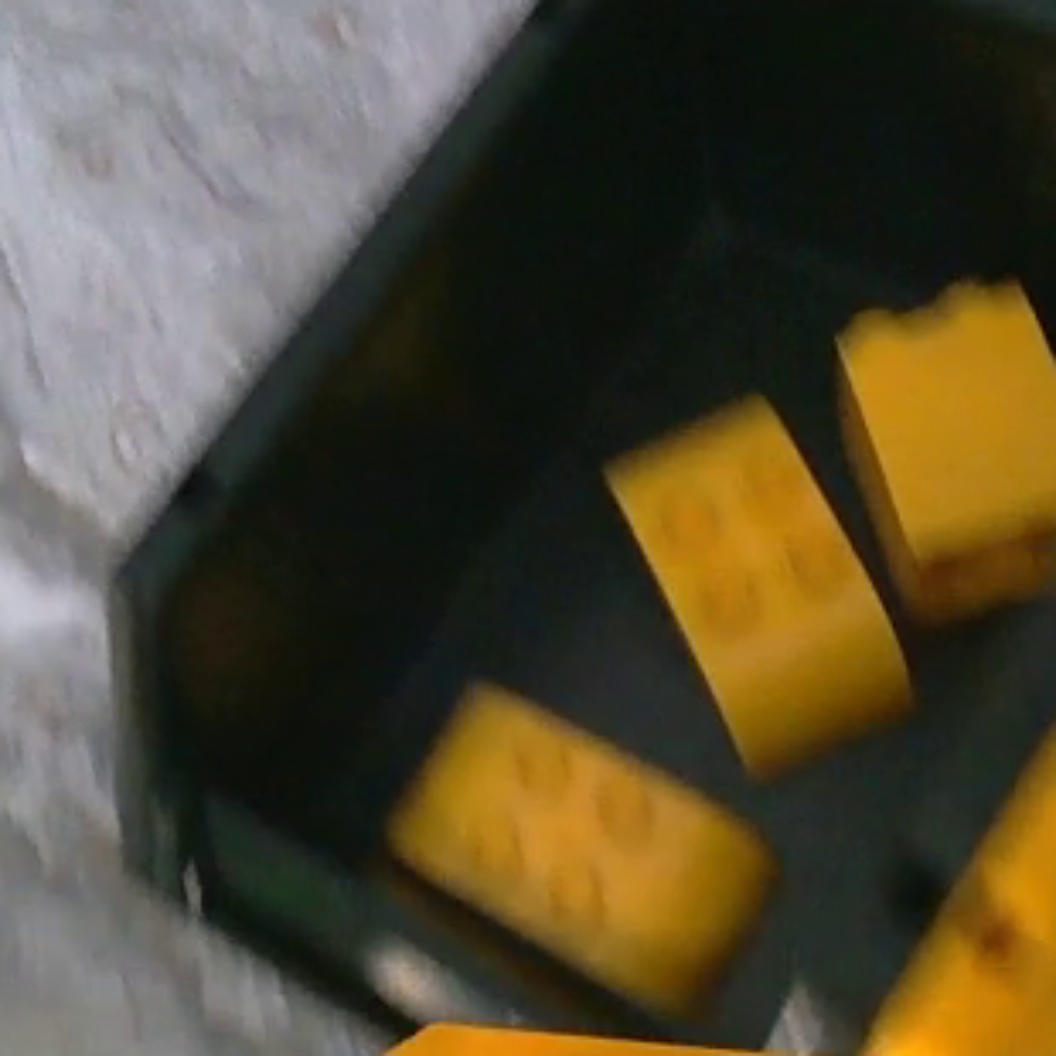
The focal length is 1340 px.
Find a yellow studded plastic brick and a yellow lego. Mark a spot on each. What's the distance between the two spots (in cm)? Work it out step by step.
Yellow studded plastic brick: at (757, 567), depth: about 22.5 cm
Yellow lego: at (969, 447), depth: about 21.2 cm
Offset across the image: about 3.7 cm
Depth offset = 22.5 - 21.2 = 1.3 cm
Straight-line distance = sqrt(offset across the image^2 + depth offset^2) = sqrt(3.7^2 + 1.3^2) = 3.9 cm
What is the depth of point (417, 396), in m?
0.211
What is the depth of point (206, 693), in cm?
20.2
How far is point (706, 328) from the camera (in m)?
0.264
